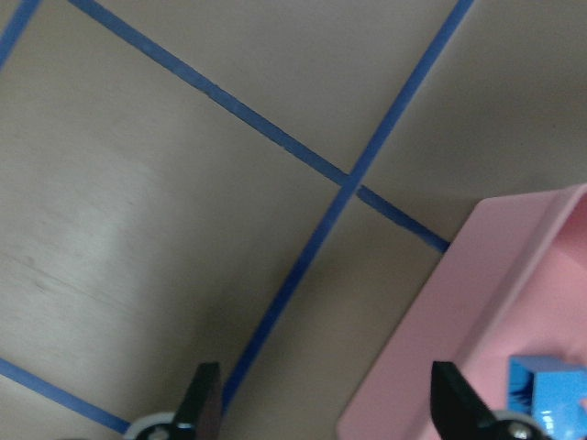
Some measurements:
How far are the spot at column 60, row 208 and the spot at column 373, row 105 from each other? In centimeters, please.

22.9 centimeters

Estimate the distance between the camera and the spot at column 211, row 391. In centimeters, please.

13.4 centimeters

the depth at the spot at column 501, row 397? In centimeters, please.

32.3 centimeters

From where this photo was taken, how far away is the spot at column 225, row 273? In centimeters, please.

30.4 centimeters

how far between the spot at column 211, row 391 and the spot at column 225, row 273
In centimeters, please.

17.3 centimeters

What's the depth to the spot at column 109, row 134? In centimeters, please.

29.0 centimeters

